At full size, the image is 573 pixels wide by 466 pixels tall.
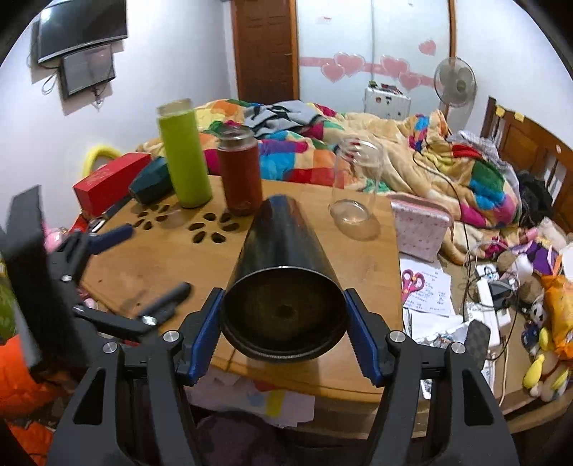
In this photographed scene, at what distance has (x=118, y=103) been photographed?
1021 mm

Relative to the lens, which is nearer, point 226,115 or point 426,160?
point 426,160

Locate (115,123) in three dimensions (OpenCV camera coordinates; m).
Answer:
(-1.161, -0.801, 1.063)

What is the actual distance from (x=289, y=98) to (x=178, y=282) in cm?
285.5

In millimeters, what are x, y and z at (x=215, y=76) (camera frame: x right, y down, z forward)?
(-789, -1935, 2056)

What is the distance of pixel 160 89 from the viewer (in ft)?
4.47

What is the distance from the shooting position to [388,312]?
212 millimetres

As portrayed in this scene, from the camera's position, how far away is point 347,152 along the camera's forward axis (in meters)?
0.27

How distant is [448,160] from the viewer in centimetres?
56.6

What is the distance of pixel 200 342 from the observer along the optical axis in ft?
0.25

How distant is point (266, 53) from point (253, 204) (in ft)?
9.26

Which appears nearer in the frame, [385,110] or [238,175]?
[238,175]

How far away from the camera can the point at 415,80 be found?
1389 millimetres

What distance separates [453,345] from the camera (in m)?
0.06

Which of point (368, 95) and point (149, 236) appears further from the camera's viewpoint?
point (368, 95)

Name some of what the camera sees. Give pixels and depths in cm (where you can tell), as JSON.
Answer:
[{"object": "tall black cup", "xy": [283, 258], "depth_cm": 10.6}, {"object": "clear glass jar", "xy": [354, 179]}, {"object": "pink box", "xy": [419, 222], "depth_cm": 44.1}, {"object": "wooden table", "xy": [150, 258], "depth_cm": 27.6}]

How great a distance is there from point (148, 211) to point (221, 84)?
8.871 feet

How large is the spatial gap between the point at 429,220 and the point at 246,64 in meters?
2.93
